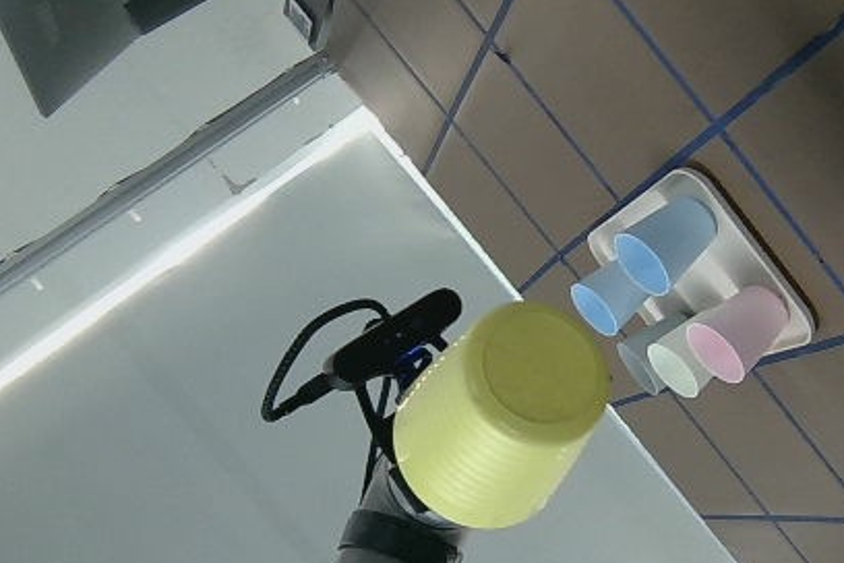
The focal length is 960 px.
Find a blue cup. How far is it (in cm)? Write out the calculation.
Position in the image: (607, 297)
Endpoints: (586, 275), (627, 320)
Span in the image = sqrt((627 - 586)^2 + (320 - 275)^2) = 61 px
Actual span: about 7.0 cm
Depth = focal length * actual span / span in the image = 960 * 7.0 / 61 = 110.2 cm
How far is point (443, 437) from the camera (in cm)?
44.5
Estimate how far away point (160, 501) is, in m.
2.440
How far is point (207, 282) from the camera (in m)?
2.537
